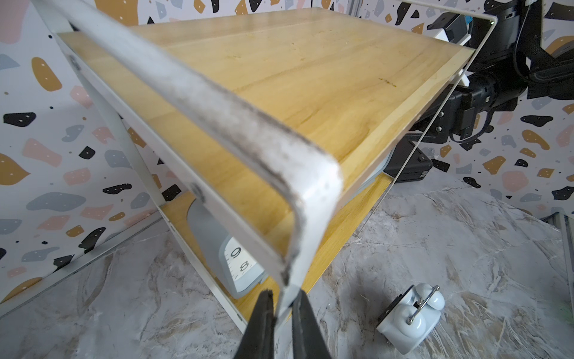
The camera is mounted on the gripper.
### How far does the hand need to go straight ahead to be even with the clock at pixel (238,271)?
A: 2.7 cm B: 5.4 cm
B: 5.4 cm

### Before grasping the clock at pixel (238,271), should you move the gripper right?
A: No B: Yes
A: No

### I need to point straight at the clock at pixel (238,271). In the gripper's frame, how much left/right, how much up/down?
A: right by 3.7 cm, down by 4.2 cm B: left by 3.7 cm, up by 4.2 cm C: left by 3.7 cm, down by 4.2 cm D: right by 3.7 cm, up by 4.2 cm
C: left by 3.7 cm, down by 4.2 cm

